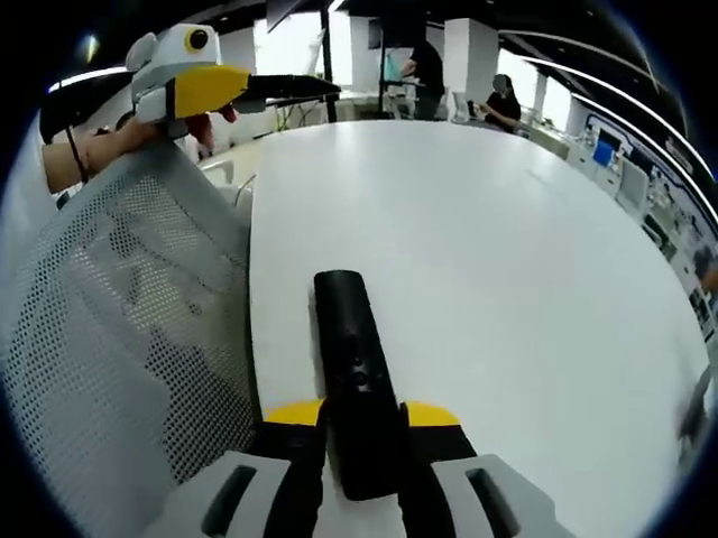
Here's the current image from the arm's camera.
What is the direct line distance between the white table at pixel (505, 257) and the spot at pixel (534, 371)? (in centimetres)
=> 12 cm.
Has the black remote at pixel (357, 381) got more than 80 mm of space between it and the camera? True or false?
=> True.
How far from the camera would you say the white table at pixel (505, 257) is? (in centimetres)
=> 21 cm.
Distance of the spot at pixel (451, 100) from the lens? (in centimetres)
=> 189 cm.
